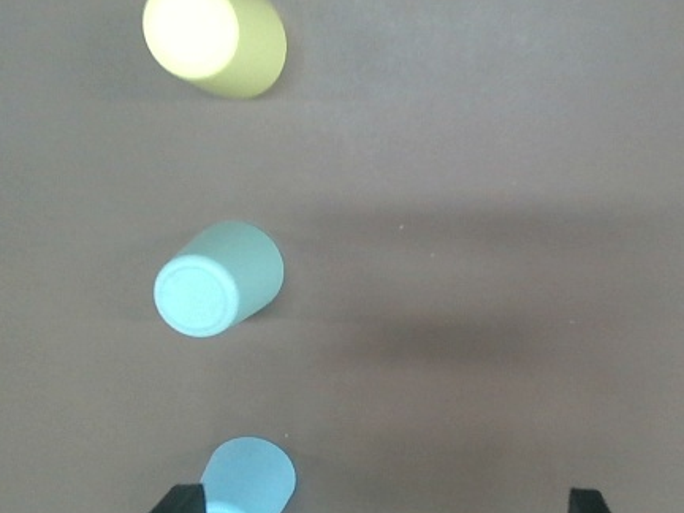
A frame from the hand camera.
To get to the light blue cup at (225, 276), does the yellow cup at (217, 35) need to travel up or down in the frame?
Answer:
Down.
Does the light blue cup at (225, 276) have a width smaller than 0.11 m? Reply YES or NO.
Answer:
YES.
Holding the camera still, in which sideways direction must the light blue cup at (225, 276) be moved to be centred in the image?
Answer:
Right.
